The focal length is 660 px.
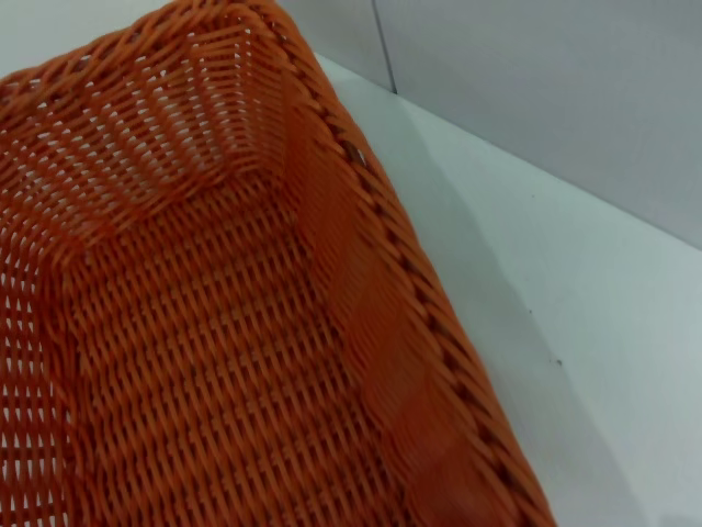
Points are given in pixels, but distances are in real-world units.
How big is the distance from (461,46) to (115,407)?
22.6 cm

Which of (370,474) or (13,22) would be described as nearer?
(370,474)

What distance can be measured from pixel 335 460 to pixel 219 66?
0.601 feet

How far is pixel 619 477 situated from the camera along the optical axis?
10.25 inches

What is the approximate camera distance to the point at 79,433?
12.05 inches

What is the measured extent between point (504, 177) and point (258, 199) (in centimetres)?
12.5

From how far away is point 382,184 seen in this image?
24.1cm

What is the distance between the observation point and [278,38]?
0.927 ft

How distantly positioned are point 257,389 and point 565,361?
5.38 inches

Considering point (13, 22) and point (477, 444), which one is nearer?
point (477, 444)

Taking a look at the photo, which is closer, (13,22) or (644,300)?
(644,300)

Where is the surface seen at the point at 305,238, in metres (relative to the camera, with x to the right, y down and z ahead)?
(-0.026, -0.013, 0.324)

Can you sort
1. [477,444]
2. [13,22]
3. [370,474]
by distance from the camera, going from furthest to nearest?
[13,22] → [370,474] → [477,444]

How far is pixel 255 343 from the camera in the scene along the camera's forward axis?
0.31 metres

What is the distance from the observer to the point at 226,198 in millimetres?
349

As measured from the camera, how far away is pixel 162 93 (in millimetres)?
307

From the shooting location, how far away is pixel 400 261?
0.749 ft

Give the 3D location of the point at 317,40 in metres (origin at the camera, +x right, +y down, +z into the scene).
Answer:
(-0.024, -0.130, 0.385)

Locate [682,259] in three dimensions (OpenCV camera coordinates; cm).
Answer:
(14.2, -0.2, 29.4)

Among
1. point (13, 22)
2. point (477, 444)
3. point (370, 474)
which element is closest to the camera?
point (477, 444)

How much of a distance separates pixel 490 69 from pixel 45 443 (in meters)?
0.25

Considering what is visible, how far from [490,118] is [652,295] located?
0.11 metres

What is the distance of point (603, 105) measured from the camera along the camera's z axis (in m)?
0.26
